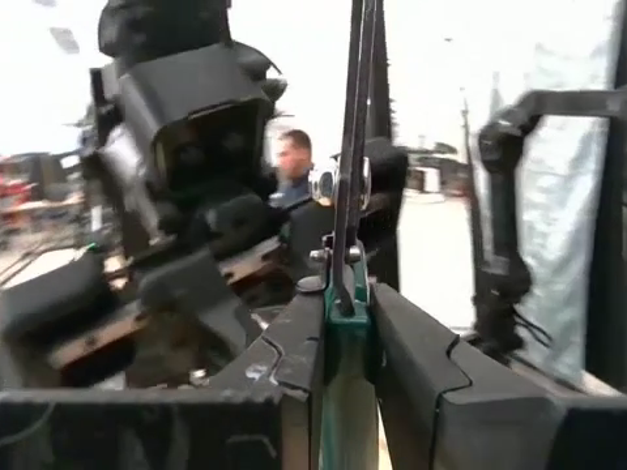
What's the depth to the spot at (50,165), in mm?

4633 millimetres.

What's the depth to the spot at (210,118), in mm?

159 millimetres.

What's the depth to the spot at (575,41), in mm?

1702 millimetres.

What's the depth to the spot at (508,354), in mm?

787 millimetres.

